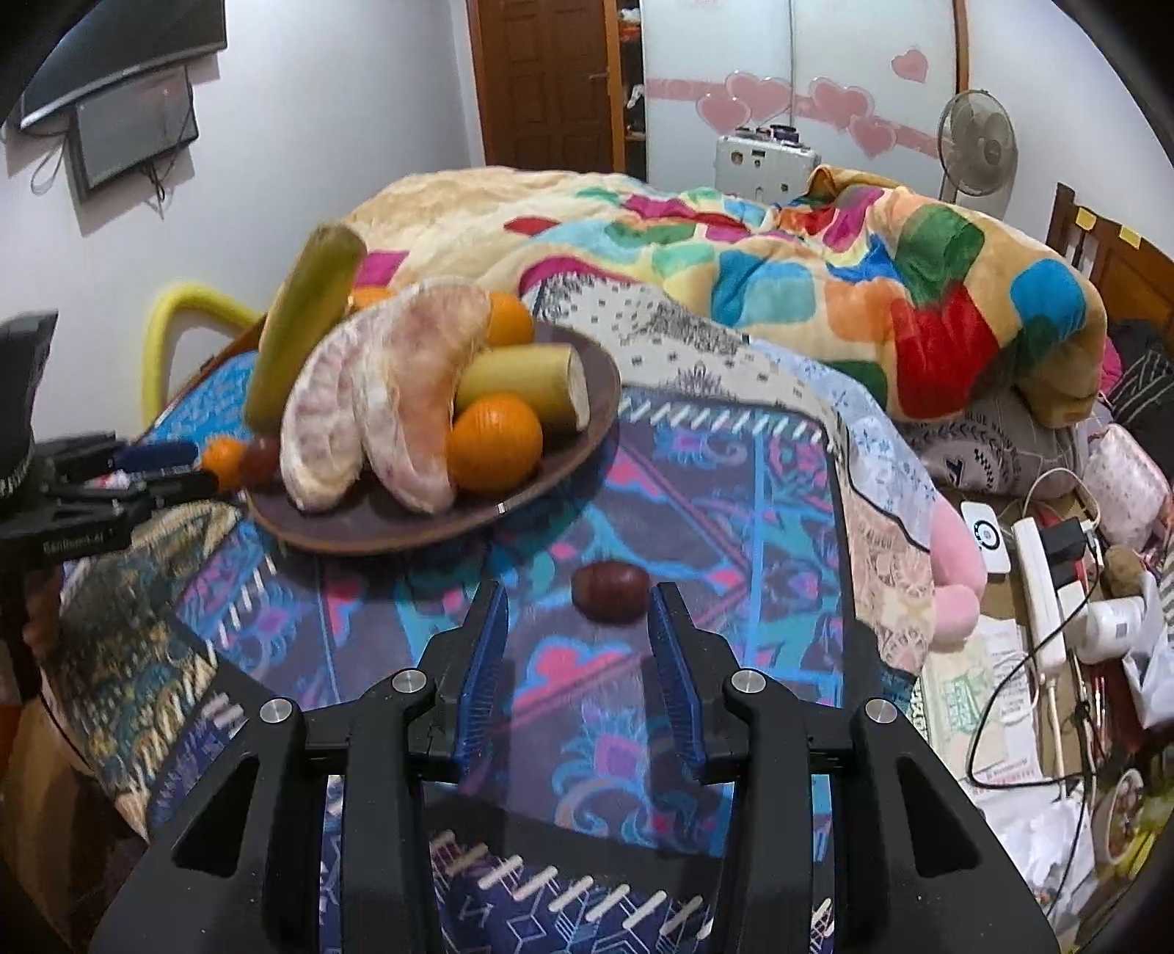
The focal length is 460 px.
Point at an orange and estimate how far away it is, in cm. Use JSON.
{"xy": [496, 441], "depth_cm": 15.4}
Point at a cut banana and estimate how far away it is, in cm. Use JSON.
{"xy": [529, 382], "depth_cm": 17.3}
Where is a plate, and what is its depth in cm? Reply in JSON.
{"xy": [588, 412], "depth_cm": 19.5}
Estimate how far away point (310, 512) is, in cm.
17.1
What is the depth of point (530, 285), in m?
0.418
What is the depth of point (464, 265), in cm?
50.5
